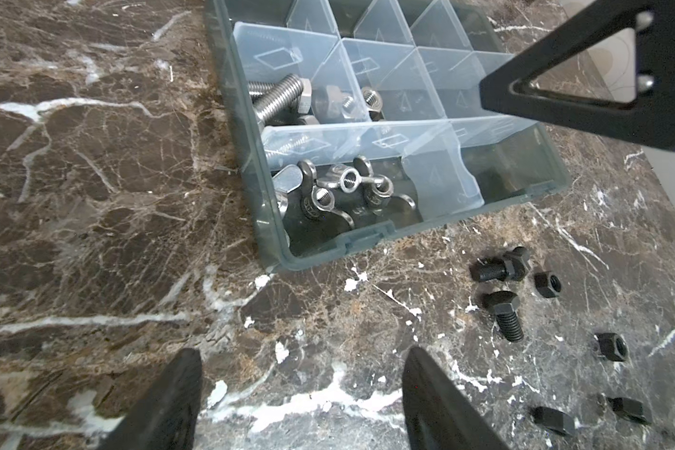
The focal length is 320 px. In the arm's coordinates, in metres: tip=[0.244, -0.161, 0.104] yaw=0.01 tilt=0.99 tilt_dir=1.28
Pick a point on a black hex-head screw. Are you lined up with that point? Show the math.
Black hex-head screw: at (502, 301)
Going straight down, the gripper lands at: (229, 359)
Error right in the picture ≈ 0.209 m
Error up in the picture ≈ 0.035 m
Picture right, in the arm's axes = (cos(yaw), sin(yaw)) = (cos(0.01), sin(0.01)) = (1.000, 0.010)
Picture up, in the arm's axes = (-sin(yaw), cos(yaw)) = (-0.010, 1.000)
Move = error right × picture right + error up × picture up = 0.209 × (1.000, 0.010) + 0.035 × (-0.010, 1.000) = (0.209, 0.037) m
Goal = tip + move = (0.244, -0.161) + (0.209, 0.037) = (0.453, -0.124) m
Length of the move = √(0.209² + 0.037²) = 0.212 m
Lined up (within 0.02 m)? 0.212 ≥ 0.02, so no
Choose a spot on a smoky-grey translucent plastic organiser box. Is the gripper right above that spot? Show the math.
Smoky-grey translucent plastic organiser box: at (321, 13)
Going straight down, the gripper lands at: (229, 359)
Error right in the picture ≈ 0.035 m
Error up in the picture ≈ 0.208 m
Picture right, in the arm's axes = (cos(yaw), sin(yaw)) = (cos(0.01), sin(0.01)) = (1.000, 0.010)
Picture up, in the arm's axes = (-sin(yaw), cos(yaw)) = (-0.010, 1.000)
Move = error right × picture right + error up × picture up = 0.035 × (1.000, 0.010) + 0.208 × (-0.010, 1.000) = (0.033, 0.208) m
Goal = tip + move = (0.244, -0.161) + (0.033, 0.208) = (0.277, 0.047) m
Length of the move = √(0.033² + 0.208²) = 0.211 m
Lined up (within 0.02 m)? 0.211 ≥ 0.02, so no
